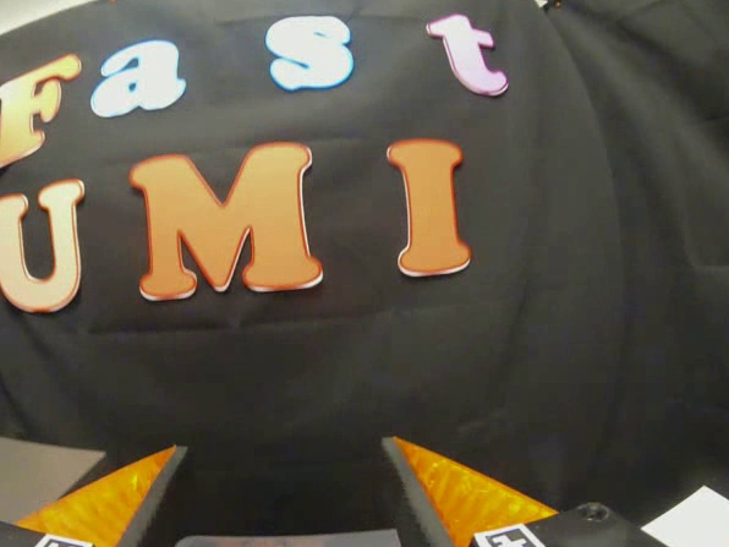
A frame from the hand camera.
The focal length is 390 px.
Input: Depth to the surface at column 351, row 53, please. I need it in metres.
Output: 0.77 metres
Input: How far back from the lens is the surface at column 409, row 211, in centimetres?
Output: 78 centimetres
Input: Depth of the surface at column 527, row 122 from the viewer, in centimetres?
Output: 84 centimetres
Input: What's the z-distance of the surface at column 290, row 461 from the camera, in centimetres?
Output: 77 centimetres
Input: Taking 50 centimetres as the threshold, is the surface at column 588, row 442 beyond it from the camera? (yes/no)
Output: yes
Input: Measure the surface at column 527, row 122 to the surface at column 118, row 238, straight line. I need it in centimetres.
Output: 98 centimetres
